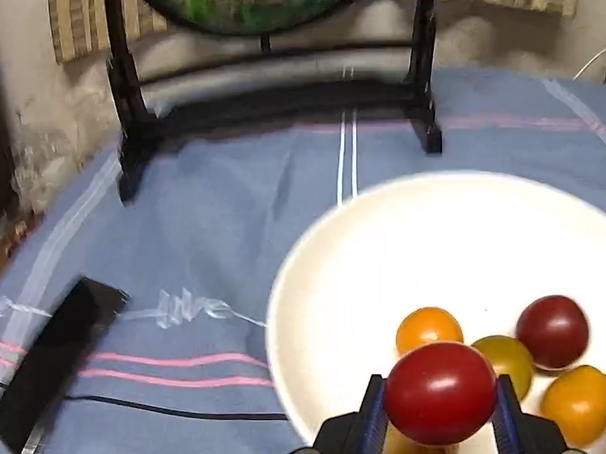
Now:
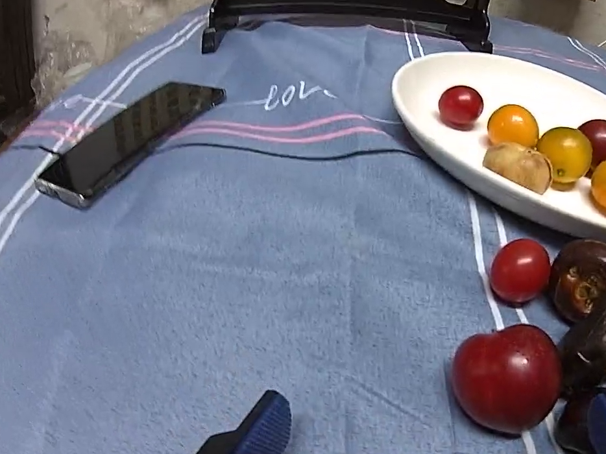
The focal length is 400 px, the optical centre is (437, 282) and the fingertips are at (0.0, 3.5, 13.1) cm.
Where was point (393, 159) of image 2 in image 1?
[274, 428]
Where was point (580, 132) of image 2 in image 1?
[516, 341]
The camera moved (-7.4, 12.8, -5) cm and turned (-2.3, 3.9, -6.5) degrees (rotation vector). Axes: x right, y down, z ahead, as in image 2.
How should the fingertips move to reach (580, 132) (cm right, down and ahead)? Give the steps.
Match in image 1: (516, 341)
Lens distortion: too large to triangulate
Estimated depth ≈ 24.1 cm
Right of the camera ≈ 9.5 cm
Down from the camera ≈ -10.0 cm
Offset = (right, down, depth) - fingertips = (9.5, -10.0, 24.1) - (0.0, 3.5, 13.1) = (9.5, -13.5, 11.0) cm
Between the fingers? no
